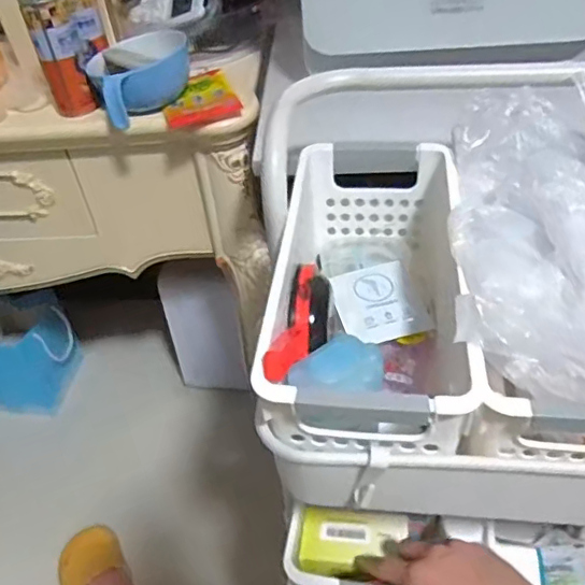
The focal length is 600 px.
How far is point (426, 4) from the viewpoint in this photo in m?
0.647

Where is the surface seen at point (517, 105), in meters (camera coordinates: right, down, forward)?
(0.179, -0.149, 0.478)

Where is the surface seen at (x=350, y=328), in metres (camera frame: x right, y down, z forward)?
(0.047, 0.029, 0.486)

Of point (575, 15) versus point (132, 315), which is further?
point (132, 315)

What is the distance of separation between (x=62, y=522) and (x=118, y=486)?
118mm

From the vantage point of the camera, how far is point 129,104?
0.691m

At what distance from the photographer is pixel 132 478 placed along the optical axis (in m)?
1.216

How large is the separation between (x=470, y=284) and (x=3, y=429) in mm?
1204

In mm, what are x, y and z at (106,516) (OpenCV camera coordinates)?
(-359, 434, 1160)

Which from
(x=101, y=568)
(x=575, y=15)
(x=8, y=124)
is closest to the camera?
(x=575, y=15)

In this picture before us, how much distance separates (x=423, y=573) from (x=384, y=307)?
0.204m

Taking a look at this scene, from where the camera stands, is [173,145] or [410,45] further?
[173,145]

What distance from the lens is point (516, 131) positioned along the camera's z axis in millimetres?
473

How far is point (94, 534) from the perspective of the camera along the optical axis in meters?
1.035

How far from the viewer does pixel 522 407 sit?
1.042 ft

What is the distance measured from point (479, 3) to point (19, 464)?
3.847 feet

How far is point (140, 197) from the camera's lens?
834 mm

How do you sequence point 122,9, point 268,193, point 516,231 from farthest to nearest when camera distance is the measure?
point 122,9, point 268,193, point 516,231

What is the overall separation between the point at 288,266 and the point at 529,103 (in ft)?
0.783

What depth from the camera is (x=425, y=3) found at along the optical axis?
2.121 ft

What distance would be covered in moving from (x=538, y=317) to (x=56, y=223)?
705 mm

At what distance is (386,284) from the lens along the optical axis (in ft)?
1.673

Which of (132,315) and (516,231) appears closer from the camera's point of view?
(516,231)
